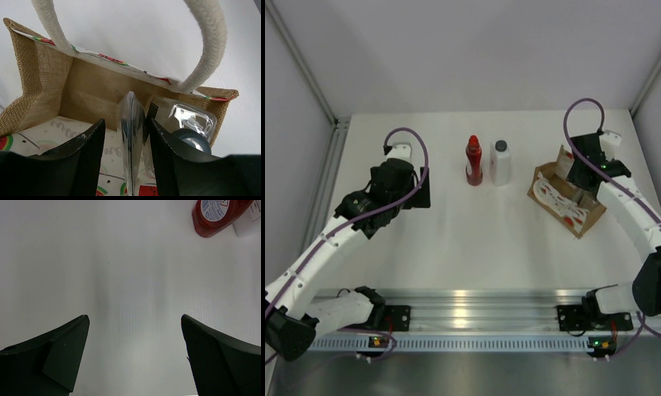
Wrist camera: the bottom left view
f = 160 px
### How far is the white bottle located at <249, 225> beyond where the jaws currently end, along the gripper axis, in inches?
9.4 inches from the fingertips.

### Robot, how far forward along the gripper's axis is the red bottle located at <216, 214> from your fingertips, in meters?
About 0.212 meters, forward only.

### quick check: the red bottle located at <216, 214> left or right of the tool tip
From what I can see, right.

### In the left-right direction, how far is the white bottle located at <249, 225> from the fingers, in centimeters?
That's 23.5 centimeters right.

